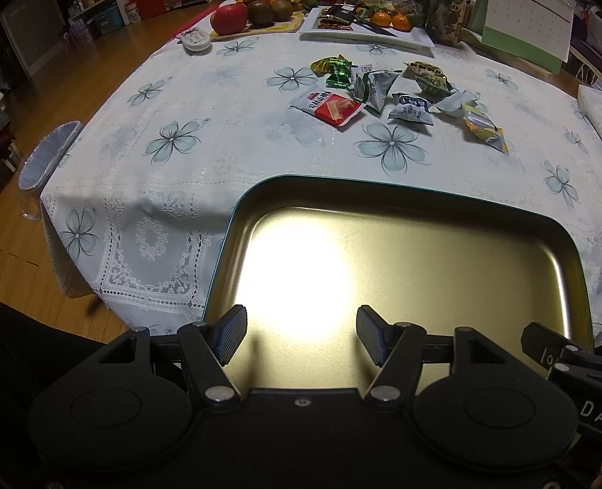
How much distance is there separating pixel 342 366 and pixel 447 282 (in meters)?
0.103

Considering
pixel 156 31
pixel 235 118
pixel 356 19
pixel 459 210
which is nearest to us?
pixel 459 210

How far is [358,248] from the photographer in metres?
0.214

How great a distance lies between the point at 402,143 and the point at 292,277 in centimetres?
18.6

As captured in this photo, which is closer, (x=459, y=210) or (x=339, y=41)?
(x=459, y=210)

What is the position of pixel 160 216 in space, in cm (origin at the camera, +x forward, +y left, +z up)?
(26.4, 14.9, 3.0)

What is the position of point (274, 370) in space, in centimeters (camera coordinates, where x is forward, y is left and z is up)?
(17.7, 2.0, -8.5)

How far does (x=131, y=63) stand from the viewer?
1222 millimetres

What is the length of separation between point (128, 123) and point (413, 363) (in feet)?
1.466

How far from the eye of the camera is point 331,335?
0.186 meters

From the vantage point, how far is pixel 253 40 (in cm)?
42.6

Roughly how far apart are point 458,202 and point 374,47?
36.5 cm

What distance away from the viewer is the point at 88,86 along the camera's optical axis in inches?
46.49

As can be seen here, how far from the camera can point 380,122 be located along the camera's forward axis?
11.42 inches

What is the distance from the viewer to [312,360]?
0.589 feet

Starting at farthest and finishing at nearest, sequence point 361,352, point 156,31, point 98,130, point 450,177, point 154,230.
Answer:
point 156,31 > point 98,130 > point 154,230 > point 450,177 > point 361,352

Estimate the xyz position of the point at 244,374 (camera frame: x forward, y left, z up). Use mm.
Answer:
(176, 41, -88)

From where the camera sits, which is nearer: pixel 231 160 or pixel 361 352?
pixel 361 352

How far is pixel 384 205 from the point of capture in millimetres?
221

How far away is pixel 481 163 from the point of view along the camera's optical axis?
0.858ft

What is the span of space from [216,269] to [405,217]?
15.4 centimetres

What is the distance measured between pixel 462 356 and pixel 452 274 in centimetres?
14.7

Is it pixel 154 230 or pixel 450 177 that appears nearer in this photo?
pixel 450 177
